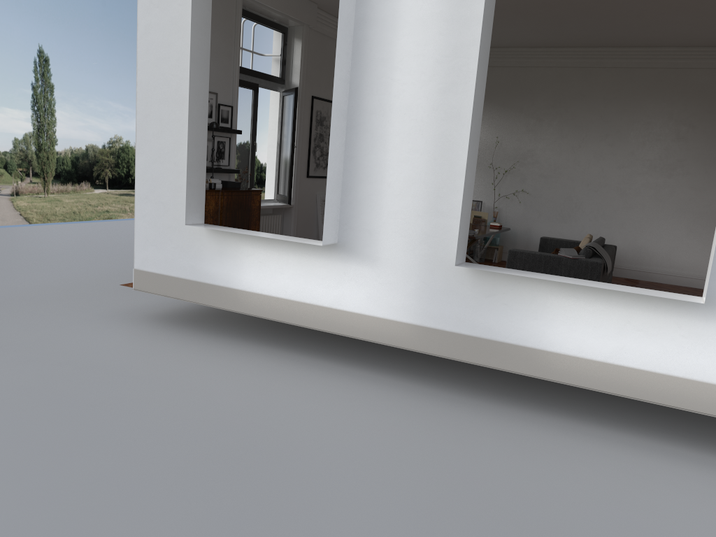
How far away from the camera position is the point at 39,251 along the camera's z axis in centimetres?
1130

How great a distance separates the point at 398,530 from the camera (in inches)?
141

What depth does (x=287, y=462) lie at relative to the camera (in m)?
4.27

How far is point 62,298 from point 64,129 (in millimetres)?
3328

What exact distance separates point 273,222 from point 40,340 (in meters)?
4.28

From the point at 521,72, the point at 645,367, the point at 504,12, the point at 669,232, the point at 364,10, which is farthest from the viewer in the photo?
the point at 521,72

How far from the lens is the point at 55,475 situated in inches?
152

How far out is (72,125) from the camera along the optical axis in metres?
10.0

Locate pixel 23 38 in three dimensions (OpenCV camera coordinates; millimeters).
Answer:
(-4893, -3557, 9065)

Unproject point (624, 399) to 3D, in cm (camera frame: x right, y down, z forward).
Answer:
(260, 115, 607)

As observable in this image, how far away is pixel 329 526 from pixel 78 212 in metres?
8.58

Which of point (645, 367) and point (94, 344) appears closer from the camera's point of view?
point (645, 367)

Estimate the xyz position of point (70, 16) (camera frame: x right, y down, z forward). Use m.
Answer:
(-4.50, -4.15, 9.69)

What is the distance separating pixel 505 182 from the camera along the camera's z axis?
12.0m

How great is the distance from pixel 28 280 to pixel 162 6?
466 centimetres

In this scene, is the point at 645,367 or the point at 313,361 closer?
the point at 645,367

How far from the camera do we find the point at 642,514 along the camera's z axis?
398cm

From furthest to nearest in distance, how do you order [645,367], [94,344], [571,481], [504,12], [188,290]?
[504,12] > [188,290] > [94,344] > [645,367] > [571,481]

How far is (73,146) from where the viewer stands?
33.1 ft

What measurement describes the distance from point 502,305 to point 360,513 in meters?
2.36

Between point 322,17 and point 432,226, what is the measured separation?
232 inches

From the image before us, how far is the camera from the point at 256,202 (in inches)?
319

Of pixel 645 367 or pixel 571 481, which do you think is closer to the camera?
pixel 571 481
